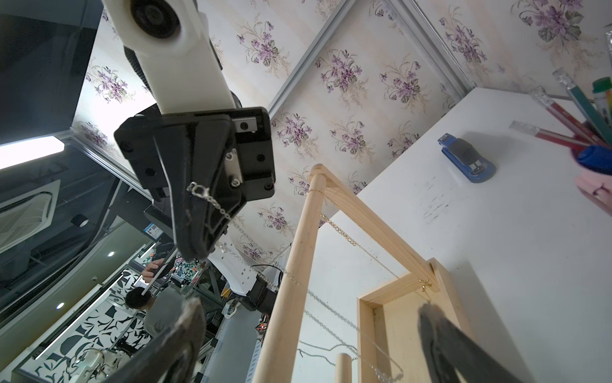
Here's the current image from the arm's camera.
the blue stapler L/R of the fingertips:
right
the blue stapler approach depth from fingertips (mm):
293
the clasp horizontal side vs hand:
left
fingertips to the clasp along approach axis (mm):
43
vertical end effector jog to the clasp in wrist frame (mm; positive means up):
34
